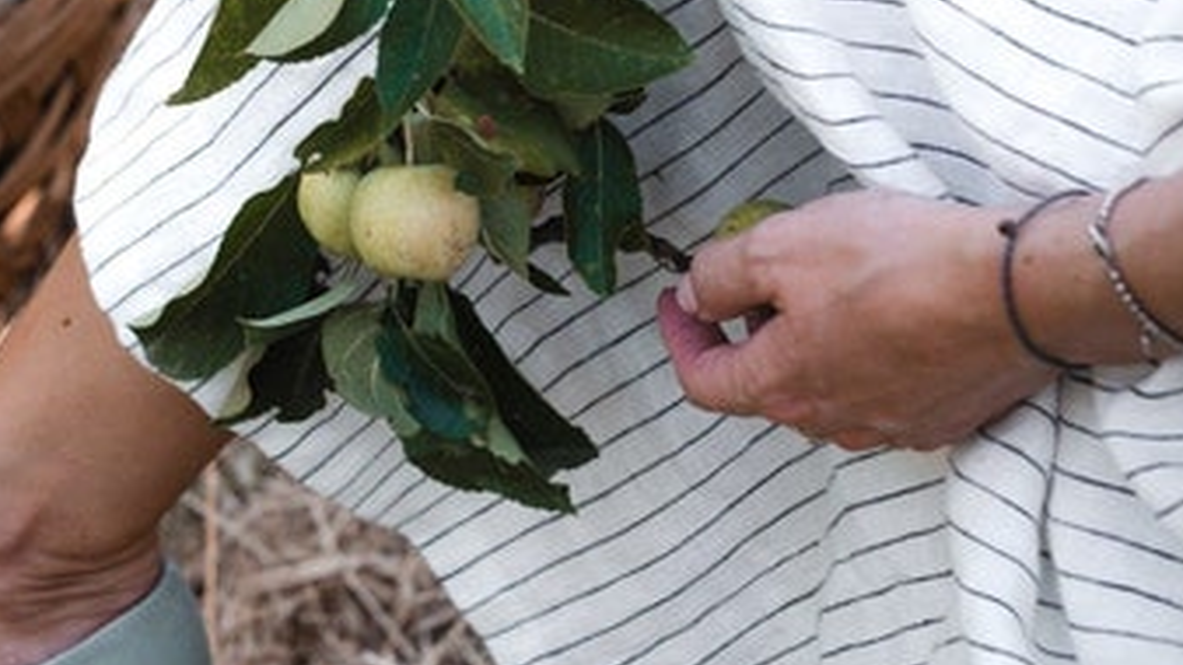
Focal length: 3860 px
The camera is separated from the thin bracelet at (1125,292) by 1.020 meters.
